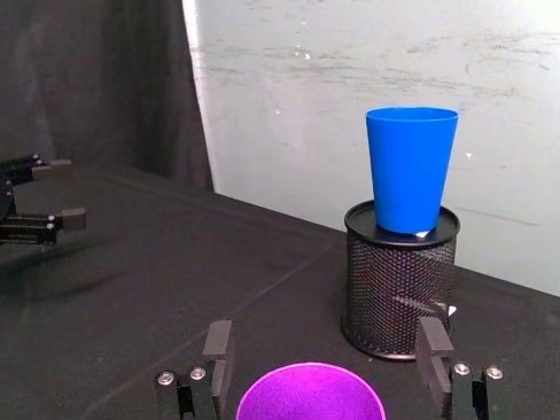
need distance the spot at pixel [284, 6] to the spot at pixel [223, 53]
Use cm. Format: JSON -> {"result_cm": 20.9}
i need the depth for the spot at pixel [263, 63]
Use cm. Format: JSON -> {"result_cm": 92.2}
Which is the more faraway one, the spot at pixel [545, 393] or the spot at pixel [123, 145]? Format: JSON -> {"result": "spot at pixel [123, 145]"}
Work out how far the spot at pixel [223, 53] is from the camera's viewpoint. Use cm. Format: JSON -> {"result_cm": 99.6}
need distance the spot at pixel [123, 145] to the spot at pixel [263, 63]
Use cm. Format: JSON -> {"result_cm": 33.4}
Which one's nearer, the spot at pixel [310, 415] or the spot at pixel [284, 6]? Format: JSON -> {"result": "spot at pixel [310, 415]"}
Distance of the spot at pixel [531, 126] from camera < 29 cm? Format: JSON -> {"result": false}
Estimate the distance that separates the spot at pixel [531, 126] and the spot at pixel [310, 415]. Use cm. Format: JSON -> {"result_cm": 54.7}
